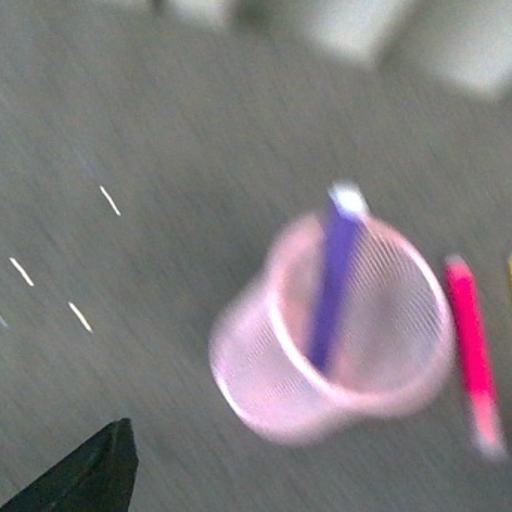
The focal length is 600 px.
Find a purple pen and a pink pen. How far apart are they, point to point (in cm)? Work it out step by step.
Purple pen: at (347, 207), depth ≈ 24.2 cm
Pink pen: at (463, 290), depth ≈ 40.8 cm
Offset in the image plane ≈ 9.5 cm
Depth offset = 40.8 − 24.2 = 16.6 cm
Straight-line distance = √(offset in the image plane² + depth offset²) = √(9.5² + 16.6²) = 19.1 cm
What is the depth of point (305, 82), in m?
0.438
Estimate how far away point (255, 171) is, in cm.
38.5
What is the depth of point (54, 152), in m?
0.329
